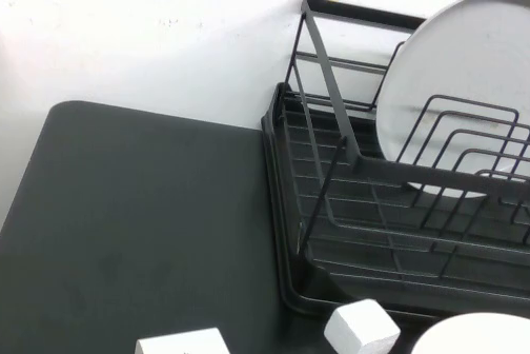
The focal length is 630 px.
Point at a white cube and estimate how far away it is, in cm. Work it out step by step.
Location: (362, 332)
Edges: (337, 351), (386, 312)
Apparent span = √((386 − 337)² + (351 − 312)²) = 63 px
True span ≈ 4.3 cm
Distance from the camera = focal length × true span / apparent span = 630 × 4.3 / 63 = 43.0 cm
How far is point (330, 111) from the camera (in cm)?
72.9
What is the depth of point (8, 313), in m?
0.416
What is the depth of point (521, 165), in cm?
58.1
